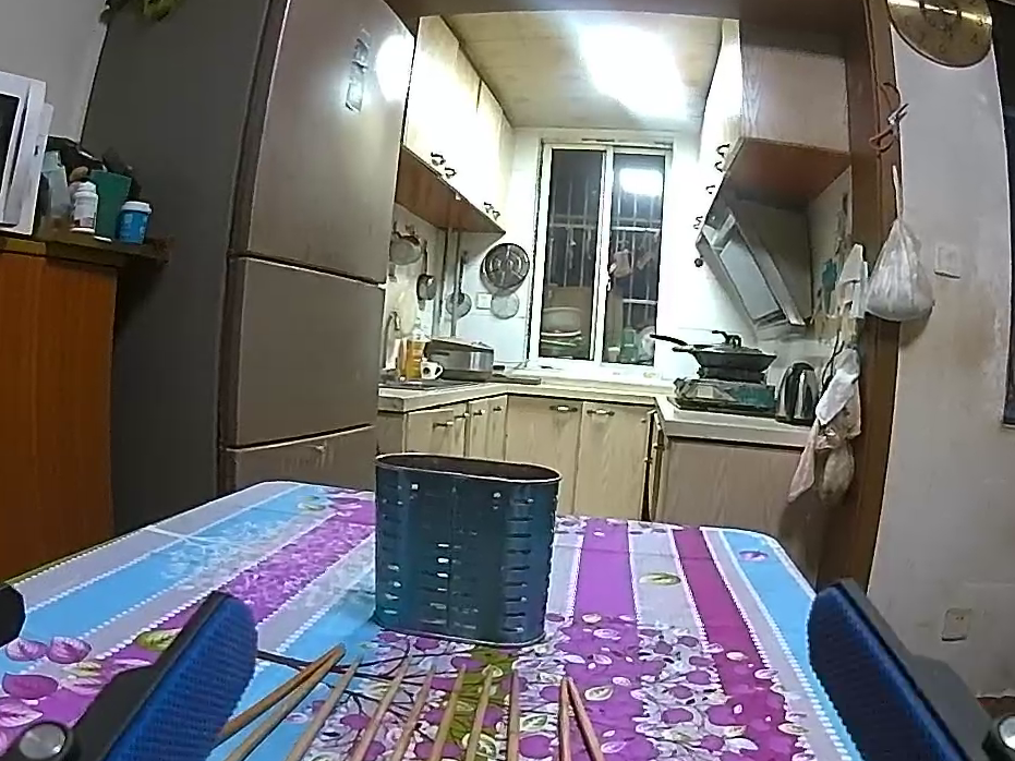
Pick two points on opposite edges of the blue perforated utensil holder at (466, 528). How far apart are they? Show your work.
True span ≈ 14.1 cm
Edges: (376, 541), (551, 558)
Span in the image = √((551 − 376)² + (558 − 541)²) = 176 px
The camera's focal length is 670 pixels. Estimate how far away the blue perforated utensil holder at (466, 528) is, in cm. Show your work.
Distance from the camera = focal length × true span / span in the image = 670 × 14.1 / 176 = 53.7 cm
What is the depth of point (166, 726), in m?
0.081
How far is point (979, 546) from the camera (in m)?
1.501
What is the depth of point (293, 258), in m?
1.217
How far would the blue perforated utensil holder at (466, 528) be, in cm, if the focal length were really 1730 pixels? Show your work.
Distance from the camera = focal length × true span / span in the image = 1730 × 14.1 / 176 = 138.6 cm
